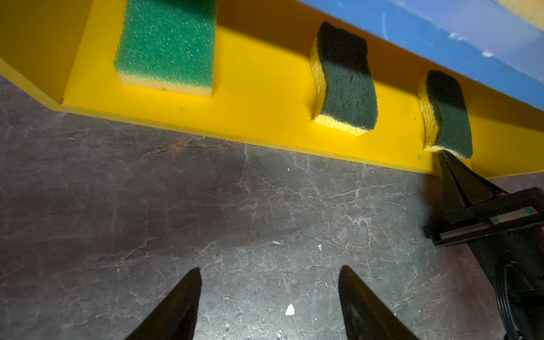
What distance is the blue board near x=441, y=35 from the robot's fingertips in cm? No need to be exact.
12
What distance is the bright green sponge near x=168, y=44 from the robot's fingertips in cm? No need to be exact.
17
